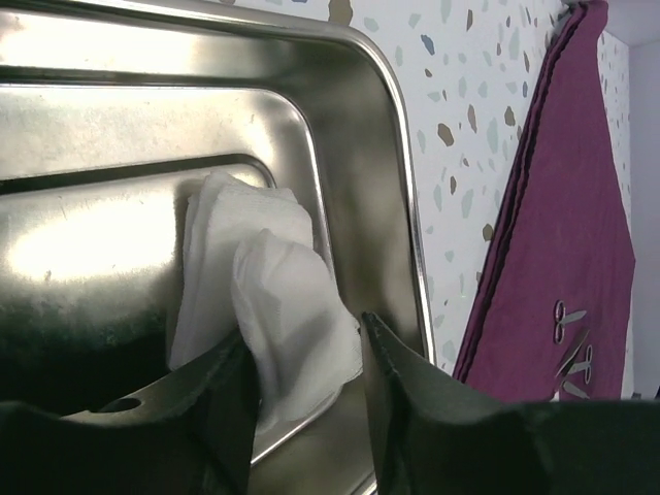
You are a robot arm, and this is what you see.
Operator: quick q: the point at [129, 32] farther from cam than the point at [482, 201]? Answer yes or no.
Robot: No.
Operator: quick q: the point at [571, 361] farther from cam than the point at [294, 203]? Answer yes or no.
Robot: Yes.
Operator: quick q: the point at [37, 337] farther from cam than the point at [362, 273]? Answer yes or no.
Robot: No.
